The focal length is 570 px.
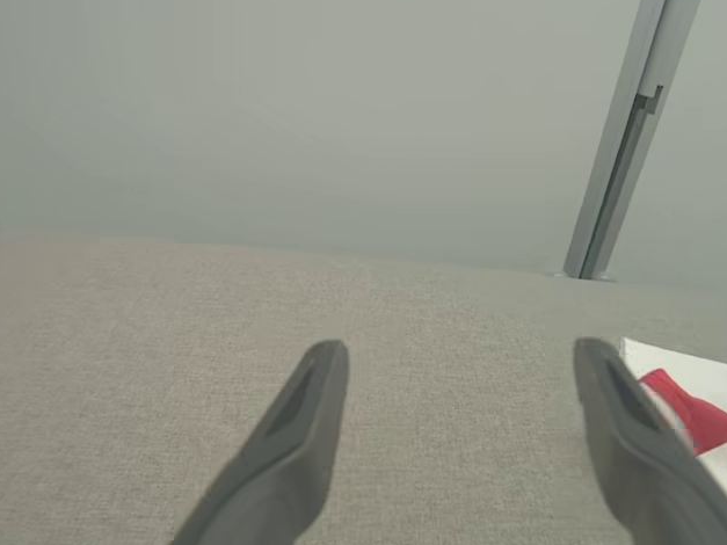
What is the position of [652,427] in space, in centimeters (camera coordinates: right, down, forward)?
(4.1, 2.2, 7.5)

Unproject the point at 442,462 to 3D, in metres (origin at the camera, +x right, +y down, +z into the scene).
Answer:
(0.035, 0.085, 0.253)

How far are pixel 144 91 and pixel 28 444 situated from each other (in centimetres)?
48.9

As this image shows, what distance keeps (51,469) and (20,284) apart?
17.0 centimetres

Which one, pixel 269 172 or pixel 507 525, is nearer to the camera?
pixel 507 525

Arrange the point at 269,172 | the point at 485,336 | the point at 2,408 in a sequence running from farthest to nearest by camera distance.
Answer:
the point at 269,172 → the point at 485,336 → the point at 2,408

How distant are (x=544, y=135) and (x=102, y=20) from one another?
0.49m

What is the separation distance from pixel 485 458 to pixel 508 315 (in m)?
0.14

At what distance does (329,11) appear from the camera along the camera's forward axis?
618 mm

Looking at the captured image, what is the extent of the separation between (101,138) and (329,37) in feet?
0.90

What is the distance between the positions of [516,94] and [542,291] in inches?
12.74

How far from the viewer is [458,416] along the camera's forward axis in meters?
0.28

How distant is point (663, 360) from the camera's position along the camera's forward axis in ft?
1.03

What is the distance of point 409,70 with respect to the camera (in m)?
0.64

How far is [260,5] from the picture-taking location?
2.021 ft

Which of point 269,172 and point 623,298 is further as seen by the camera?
point 269,172

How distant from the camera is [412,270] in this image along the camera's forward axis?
0.44 m

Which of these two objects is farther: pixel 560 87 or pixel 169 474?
pixel 560 87

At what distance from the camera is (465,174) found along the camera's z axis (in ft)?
2.30

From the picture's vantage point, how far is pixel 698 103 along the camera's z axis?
0.66m

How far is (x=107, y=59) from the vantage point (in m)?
0.64

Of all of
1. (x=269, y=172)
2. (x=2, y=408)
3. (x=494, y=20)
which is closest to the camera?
(x=2, y=408)

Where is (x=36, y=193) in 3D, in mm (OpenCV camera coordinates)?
(-363, -89, 714)
